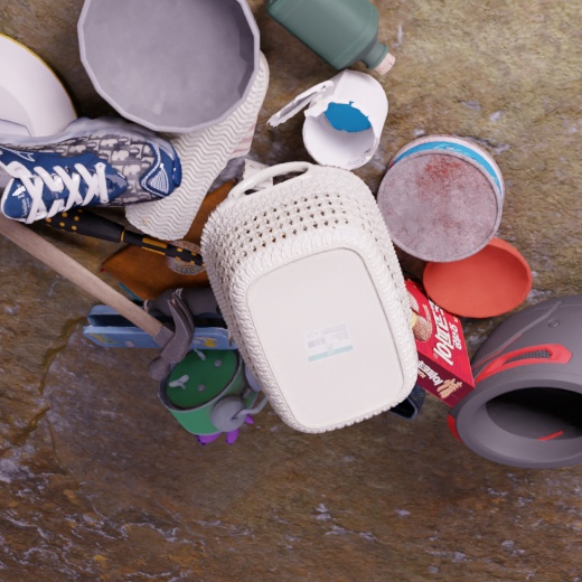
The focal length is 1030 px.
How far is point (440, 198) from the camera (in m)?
1.067
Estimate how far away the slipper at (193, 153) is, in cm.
110.0
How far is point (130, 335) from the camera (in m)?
1.294
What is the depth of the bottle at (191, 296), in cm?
127.2
